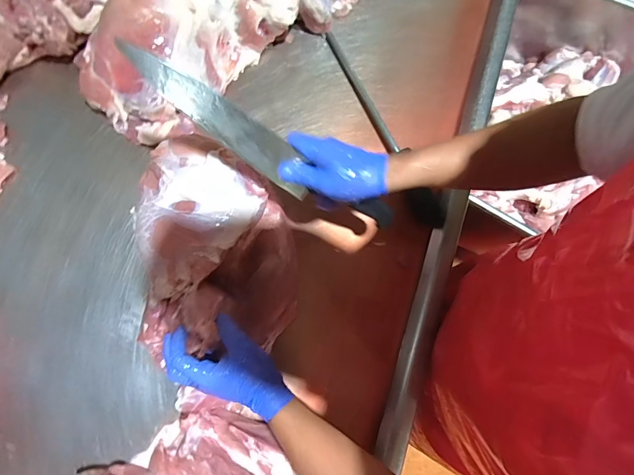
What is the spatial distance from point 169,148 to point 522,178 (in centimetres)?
44.2

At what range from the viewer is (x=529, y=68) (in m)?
1.072

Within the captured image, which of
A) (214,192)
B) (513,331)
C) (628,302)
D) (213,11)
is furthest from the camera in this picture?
(213,11)

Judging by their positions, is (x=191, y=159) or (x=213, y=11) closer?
(x=191, y=159)

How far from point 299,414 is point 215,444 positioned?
5.66 inches

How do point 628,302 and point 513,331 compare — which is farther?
point 513,331

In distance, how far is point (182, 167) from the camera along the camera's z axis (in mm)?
460

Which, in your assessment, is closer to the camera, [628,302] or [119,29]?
[628,302]

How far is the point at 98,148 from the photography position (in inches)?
22.82

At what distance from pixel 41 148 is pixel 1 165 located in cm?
5.9

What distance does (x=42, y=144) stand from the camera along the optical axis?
57.6cm

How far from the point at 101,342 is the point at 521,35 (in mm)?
1322

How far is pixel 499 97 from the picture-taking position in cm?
96.0

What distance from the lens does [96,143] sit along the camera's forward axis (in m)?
0.581

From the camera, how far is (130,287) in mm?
533

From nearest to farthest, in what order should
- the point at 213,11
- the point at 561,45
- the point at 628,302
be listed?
1. the point at 628,302
2. the point at 213,11
3. the point at 561,45

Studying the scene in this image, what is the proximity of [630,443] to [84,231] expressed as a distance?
0.643 meters

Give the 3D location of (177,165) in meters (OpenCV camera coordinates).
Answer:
(-0.181, -0.094, 0.463)

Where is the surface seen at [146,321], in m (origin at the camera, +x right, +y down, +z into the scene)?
(-0.227, 0.112, 0.475)

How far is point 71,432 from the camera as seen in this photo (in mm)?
491

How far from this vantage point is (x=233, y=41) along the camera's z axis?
602 millimetres

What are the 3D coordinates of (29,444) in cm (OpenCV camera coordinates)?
(-38.8, 28.1, 48.3)

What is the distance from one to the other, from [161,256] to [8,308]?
10.71 inches
